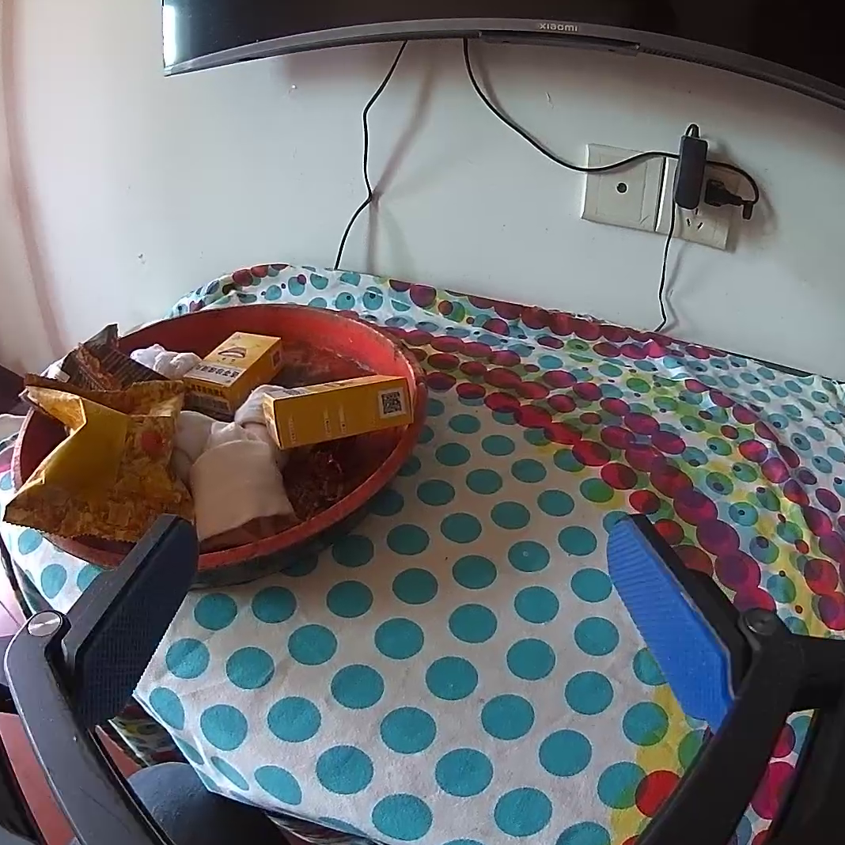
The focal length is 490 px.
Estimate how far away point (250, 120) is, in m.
0.589
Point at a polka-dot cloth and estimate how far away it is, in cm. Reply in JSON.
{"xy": [446, 684], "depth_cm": 20.1}
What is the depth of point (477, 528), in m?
0.289
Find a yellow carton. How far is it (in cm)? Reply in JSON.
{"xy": [301, 416], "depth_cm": 29.0}
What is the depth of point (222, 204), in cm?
67.6
